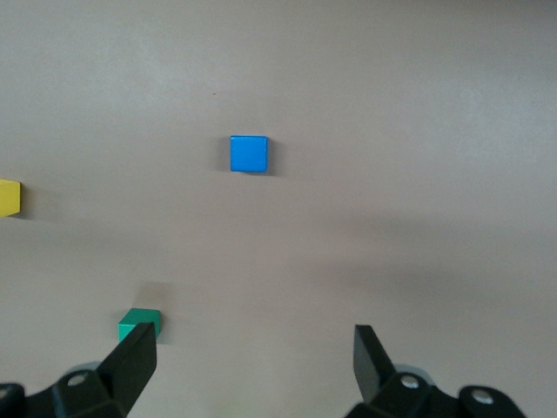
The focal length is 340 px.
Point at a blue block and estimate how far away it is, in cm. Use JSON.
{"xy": [248, 150], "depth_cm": 46.4}
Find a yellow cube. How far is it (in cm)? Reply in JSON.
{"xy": [10, 189], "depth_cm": 51.1}
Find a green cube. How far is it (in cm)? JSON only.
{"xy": [136, 315], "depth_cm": 56.0}
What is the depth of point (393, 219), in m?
0.542
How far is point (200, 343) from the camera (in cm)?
59.4
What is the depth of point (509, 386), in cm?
61.3
